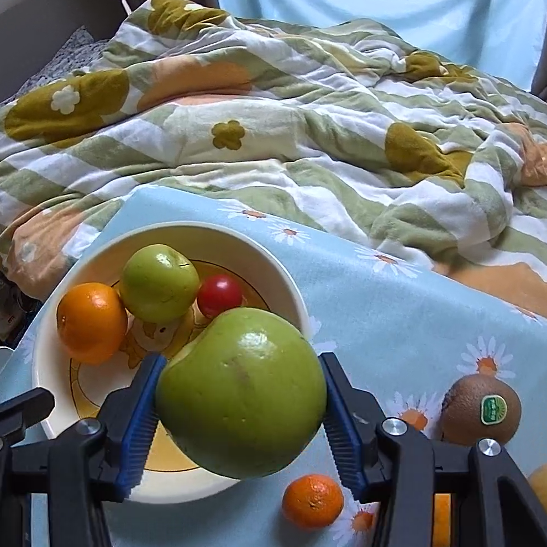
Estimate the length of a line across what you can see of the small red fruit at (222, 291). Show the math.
Actual size ≈ 3.1 cm
Edges: (197, 303), (239, 285)
Size in the image = sqrt((239 - 197)^2 + (303 - 285)^2) = 46 px
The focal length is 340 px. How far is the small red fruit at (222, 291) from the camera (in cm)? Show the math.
Distance = focal length * actual size / size in the image = 340 * 3.1 / 46 = 22.9 cm
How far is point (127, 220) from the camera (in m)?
0.321
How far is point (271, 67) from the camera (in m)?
0.680
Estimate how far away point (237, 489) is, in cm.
18.8
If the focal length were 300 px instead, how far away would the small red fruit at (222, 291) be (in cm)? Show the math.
Distance = focal length * actual size / size in the image = 300 * 3.1 / 46 = 20.2 cm
